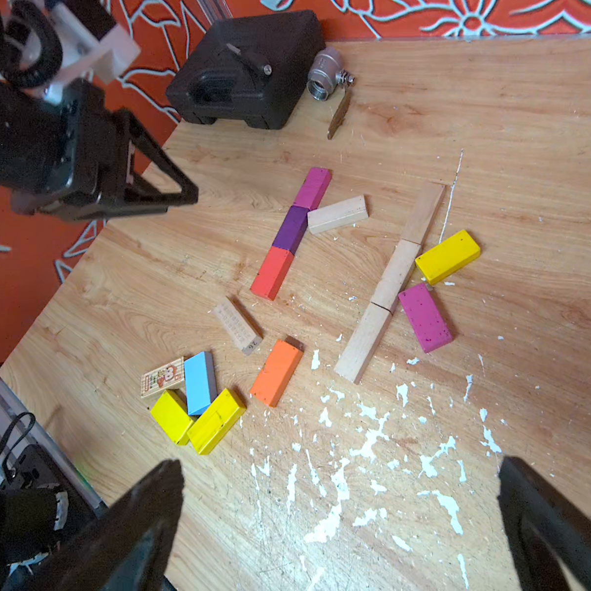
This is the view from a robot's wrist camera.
- Imagine arms parked at each side of the frame. Which arm, right or left, would need to stretch more to reach the magenta block near (432,331)?
= left
- If a cloth is pulled across the picture starting from the left edge, which gets covered first: the purple block near (290,232) or the magenta block near (432,331)?
= the purple block
- To slide the yellow block near (455,253) toward the centre of the photo, which side of it should I push, left or right?
= right
- If a sheet were pulled sideways across the picture so it covered the red block near (278,261) before the yellow block near (455,253), which side would it come from, right or left?
= left
- From the camera's view, which way, right or left, would the purple block near (290,232) need to slide to meet the gripper?
= right
